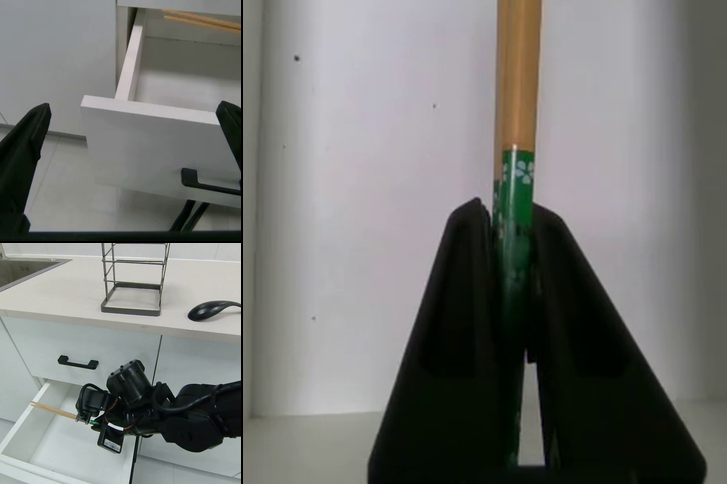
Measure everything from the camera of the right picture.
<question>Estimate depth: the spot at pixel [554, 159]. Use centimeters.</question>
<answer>Roughly 30.1 cm.</answer>
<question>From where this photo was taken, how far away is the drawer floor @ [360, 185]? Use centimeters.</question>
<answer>Depth: 28.9 cm.</answer>
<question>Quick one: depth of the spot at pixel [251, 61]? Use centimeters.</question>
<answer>Close to 26.4 cm.</answer>
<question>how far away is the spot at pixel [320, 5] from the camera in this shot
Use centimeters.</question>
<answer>29.4 cm or so.</answer>
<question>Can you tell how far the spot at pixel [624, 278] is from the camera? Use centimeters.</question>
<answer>The depth is 30.0 cm.</answer>
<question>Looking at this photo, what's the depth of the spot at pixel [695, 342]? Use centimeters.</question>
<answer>I'd say 30.1 cm.</answer>
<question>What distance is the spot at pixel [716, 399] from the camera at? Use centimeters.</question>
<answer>About 30.0 cm.</answer>
